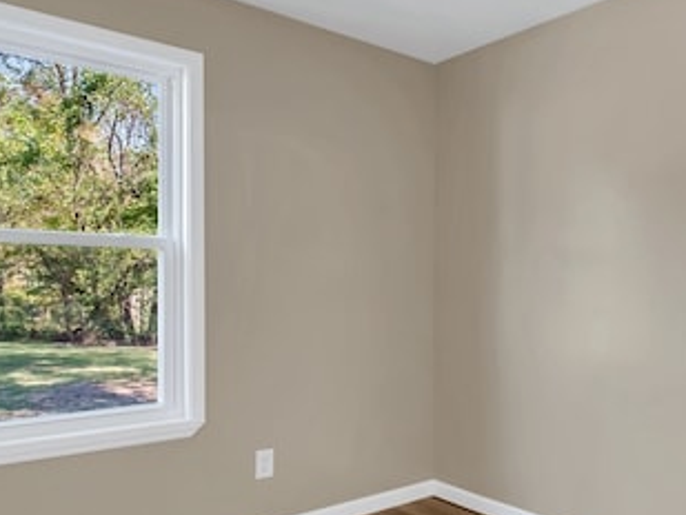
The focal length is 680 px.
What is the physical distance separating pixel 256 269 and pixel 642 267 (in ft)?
5.67

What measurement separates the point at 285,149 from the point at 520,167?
3.75ft

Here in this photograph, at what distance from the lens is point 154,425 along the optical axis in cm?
296

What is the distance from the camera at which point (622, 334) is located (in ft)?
9.16

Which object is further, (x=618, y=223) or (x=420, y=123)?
(x=420, y=123)

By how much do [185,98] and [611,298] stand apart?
203 centimetres

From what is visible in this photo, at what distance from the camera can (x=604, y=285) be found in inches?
113

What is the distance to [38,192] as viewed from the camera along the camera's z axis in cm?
286

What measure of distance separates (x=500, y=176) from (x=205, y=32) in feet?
4.97

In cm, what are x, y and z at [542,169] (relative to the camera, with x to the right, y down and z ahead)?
(97, -42, 320)

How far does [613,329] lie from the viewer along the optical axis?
2829 mm

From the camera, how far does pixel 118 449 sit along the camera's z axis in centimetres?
288

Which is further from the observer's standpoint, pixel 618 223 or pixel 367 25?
pixel 367 25

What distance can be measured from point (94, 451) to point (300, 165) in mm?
1543

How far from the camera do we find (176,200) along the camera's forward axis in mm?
3108

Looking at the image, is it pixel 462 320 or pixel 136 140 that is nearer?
pixel 136 140

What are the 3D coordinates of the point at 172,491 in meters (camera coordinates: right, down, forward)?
(-0.71, 1.00, 2.98)

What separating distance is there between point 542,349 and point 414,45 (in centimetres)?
173

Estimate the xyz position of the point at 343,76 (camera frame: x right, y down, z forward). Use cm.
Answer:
(2, -90, 355)

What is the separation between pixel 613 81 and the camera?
2890mm

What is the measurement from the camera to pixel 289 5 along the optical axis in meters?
3.26
